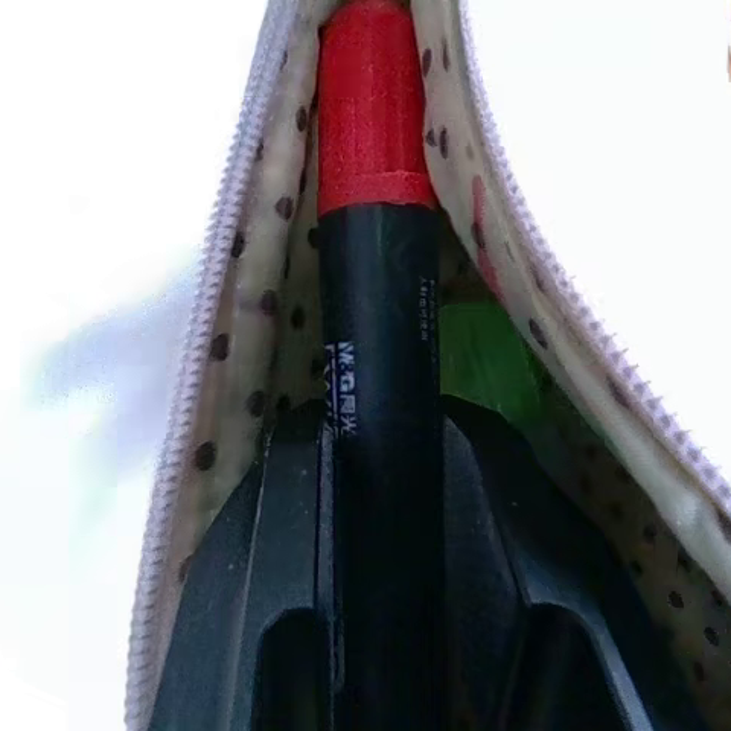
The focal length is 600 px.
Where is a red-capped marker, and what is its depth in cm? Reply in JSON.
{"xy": [373, 305], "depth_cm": 8.3}
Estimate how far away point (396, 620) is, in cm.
8.0
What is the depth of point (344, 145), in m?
0.086
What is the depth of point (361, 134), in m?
0.085
